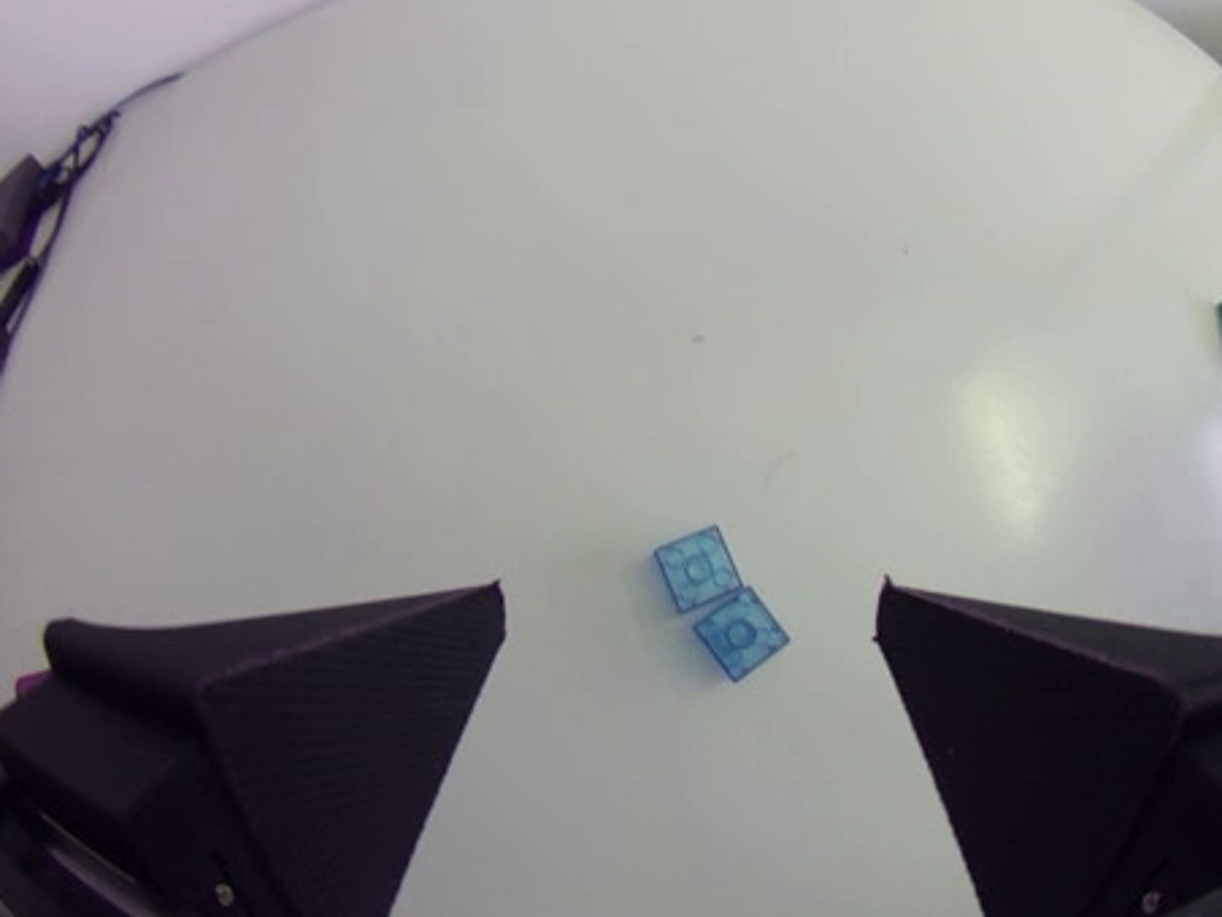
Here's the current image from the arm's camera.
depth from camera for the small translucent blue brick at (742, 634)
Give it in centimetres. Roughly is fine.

Approx. 26cm

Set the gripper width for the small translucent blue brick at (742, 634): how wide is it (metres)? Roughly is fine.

Approx. 0.03m

